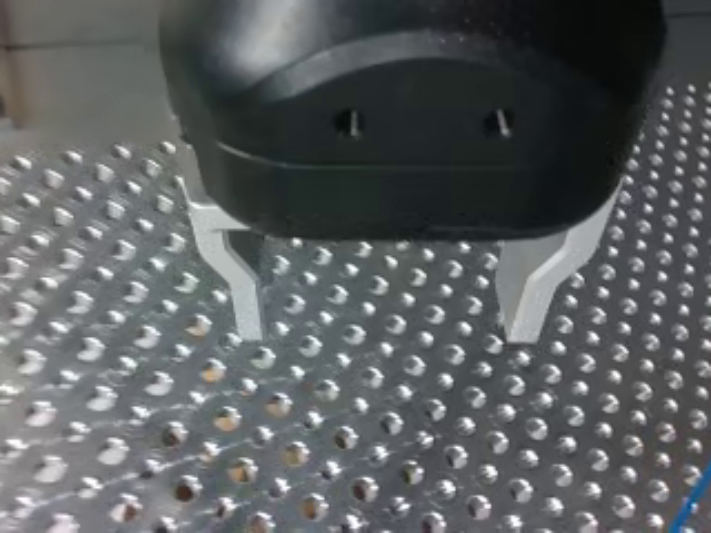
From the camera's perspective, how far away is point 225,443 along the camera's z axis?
0.240m

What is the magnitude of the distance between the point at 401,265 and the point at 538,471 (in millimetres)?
104

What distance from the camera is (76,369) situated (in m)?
0.240

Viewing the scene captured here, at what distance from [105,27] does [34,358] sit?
17.9cm

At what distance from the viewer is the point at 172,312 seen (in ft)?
0.862

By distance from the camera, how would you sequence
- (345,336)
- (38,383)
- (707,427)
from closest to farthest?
(38,383) < (345,336) < (707,427)

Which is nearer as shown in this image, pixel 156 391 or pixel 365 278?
pixel 156 391

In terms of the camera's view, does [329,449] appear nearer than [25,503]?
No

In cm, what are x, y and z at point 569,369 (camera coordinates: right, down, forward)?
(9.5, 4.6, 30.0)

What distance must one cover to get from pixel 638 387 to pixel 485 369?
0.076m

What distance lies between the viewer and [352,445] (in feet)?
0.833

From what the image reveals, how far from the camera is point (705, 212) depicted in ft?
1.264

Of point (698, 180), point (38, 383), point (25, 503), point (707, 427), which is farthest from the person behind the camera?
point (698, 180)

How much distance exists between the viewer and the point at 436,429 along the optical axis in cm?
26.7

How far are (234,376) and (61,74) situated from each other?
0.549 feet

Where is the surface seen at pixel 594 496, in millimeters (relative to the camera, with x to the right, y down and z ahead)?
(95, 92, 270)

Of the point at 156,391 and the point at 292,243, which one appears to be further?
the point at 292,243

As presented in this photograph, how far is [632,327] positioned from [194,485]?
0.703ft

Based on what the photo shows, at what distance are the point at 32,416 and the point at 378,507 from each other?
12.5cm

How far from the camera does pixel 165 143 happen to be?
306 millimetres

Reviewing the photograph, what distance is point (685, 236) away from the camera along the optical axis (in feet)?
1.211

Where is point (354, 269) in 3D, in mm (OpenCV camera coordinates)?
(-1, 1, 298)

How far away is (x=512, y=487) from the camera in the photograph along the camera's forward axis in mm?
263
